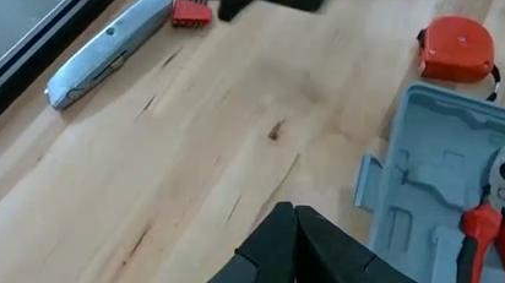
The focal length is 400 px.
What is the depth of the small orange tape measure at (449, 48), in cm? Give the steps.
Physical size: about 6.7 cm
Opposite edges: (417, 37), (494, 65)
Apparent size = sqrt((494 - 417)^2 + (65 - 37)^2) = 82 px
Distance from the camera = focal length * physical size / apparent size = 400 * 6.7 / 82 = 32.7 cm
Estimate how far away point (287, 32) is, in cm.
36.8
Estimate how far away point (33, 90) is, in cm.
33.5
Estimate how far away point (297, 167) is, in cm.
30.9
